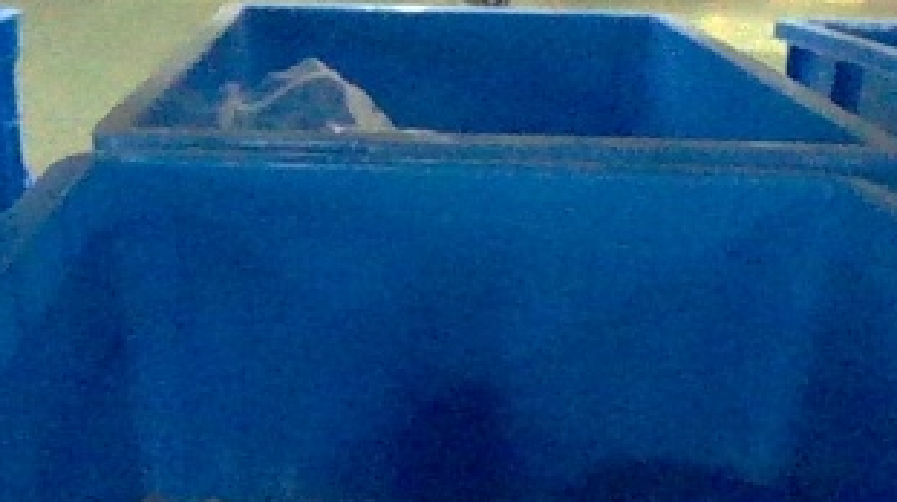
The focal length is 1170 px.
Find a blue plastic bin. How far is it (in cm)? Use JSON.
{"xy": [621, 62], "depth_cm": 89.2}
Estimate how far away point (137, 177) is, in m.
0.456
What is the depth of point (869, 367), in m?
0.421
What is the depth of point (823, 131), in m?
0.551
